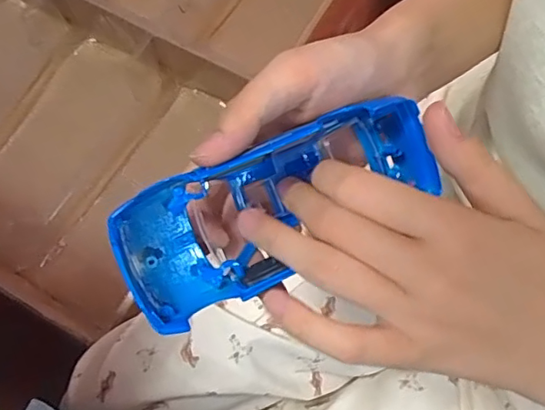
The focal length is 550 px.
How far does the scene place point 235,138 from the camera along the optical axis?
0.202 meters

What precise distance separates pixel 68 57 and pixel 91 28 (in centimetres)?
4.9

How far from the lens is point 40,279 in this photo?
607 millimetres

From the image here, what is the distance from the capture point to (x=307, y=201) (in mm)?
212

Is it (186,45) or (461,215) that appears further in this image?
(186,45)

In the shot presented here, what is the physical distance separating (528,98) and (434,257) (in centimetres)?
15.3

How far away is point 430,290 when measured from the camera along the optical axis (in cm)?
18.2

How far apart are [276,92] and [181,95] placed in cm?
48.8

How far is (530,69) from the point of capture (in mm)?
282

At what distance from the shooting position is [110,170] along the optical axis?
0.645 metres

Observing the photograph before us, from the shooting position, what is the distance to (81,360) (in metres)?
0.471

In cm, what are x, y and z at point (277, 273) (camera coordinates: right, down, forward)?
(0.2, 2.7, 21.3)

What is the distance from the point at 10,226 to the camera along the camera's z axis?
609 millimetres

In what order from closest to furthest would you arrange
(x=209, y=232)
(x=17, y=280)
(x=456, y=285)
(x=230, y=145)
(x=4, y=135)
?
(x=456, y=285)
(x=230, y=145)
(x=209, y=232)
(x=17, y=280)
(x=4, y=135)

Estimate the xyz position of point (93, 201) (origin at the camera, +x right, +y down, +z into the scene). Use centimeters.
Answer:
(-21.0, -0.5, 64.2)

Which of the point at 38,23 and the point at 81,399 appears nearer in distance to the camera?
the point at 81,399

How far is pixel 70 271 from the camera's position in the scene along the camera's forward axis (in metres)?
0.620

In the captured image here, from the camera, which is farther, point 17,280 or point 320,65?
point 17,280

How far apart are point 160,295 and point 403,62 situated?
14.0cm

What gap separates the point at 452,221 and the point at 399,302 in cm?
3.3

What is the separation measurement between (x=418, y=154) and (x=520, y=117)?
0.107 metres

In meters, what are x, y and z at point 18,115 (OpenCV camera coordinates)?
(-0.321, -0.113, 0.693)

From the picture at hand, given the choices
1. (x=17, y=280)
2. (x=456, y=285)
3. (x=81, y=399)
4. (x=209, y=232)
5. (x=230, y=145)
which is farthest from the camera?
(x=17, y=280)
